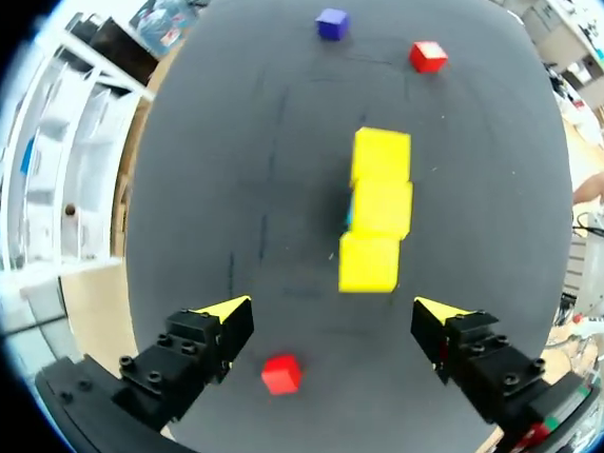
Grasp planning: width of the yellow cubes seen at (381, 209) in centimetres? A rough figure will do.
3 cm
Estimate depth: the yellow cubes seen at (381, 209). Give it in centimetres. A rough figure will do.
12 cm
